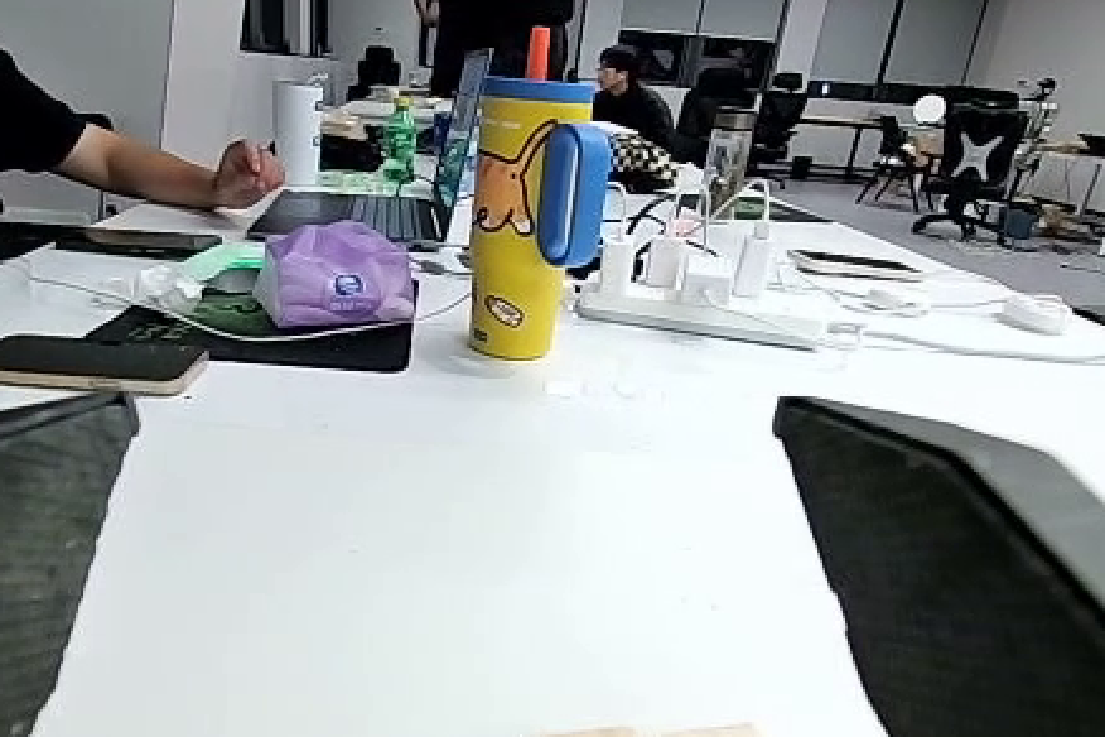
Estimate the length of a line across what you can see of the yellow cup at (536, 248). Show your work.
Actual size: about 20.6 cm
Edge pixels: (528, 358), (548, 84)
Size in pixels = sqrt((548 - 528)^2 + (358 - 84)^2) = 275 px
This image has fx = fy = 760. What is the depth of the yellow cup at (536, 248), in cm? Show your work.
Depth = focal length * actual size / size in pixels = 760 * 20.6 / 275 = 56.9 cm
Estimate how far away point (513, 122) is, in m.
0.553
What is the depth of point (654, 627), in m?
0.314
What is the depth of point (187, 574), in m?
0.325
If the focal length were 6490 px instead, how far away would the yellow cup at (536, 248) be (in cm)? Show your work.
Depth = focal length * actual size / size in pixels = 6490 * 20.6 / 275 = 486.2 cm
